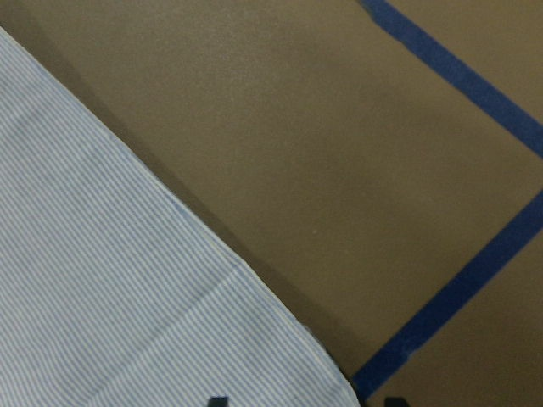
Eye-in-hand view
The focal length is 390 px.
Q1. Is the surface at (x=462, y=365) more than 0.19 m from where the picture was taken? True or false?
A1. False.

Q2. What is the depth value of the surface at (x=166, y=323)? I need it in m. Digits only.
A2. 0.169

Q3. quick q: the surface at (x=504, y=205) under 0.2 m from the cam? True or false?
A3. True.

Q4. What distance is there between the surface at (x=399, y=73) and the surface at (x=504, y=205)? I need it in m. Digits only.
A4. 0.067

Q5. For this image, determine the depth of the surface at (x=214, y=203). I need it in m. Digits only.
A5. 0.173

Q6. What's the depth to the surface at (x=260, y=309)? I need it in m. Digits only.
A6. 0.161

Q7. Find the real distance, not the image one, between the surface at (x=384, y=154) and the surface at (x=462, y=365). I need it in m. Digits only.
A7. 0.086

